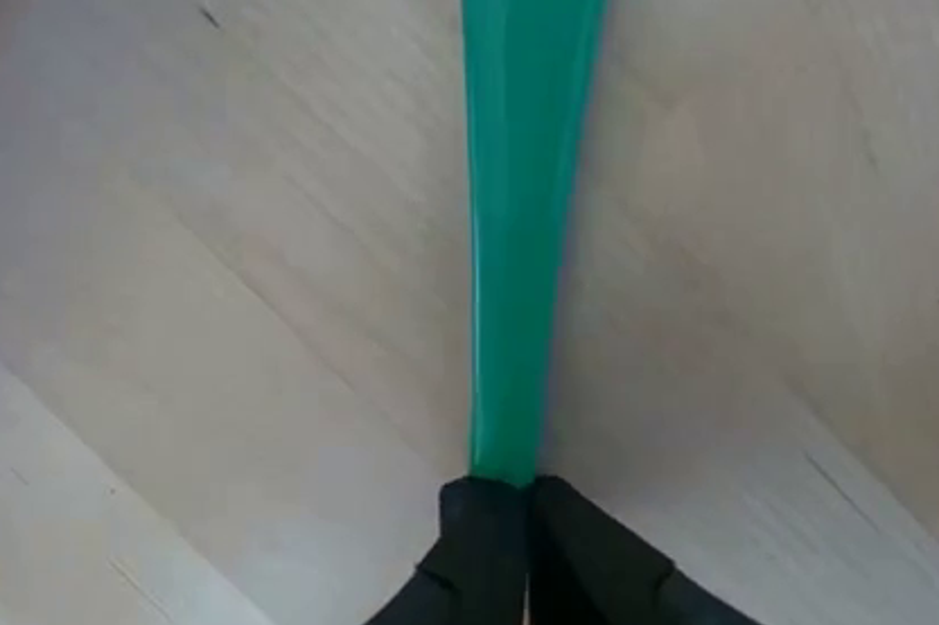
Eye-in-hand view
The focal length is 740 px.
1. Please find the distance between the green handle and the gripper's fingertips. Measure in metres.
0.067 m.
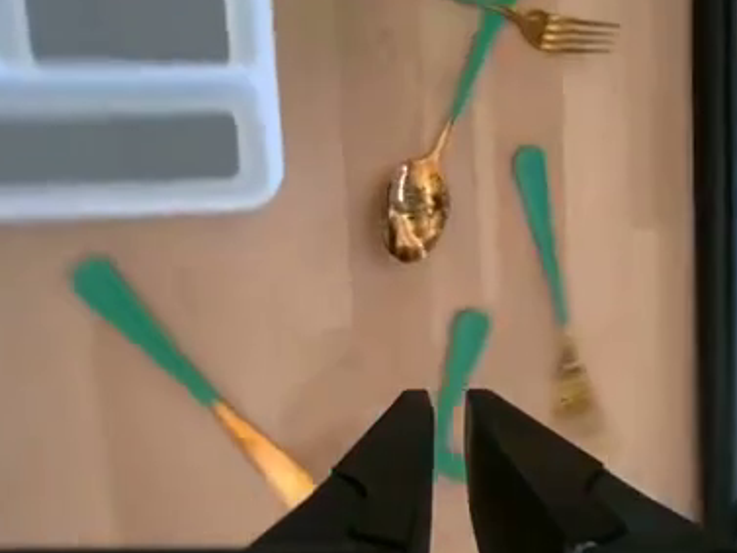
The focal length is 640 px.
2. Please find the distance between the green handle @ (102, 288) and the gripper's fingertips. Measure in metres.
0.275 m.
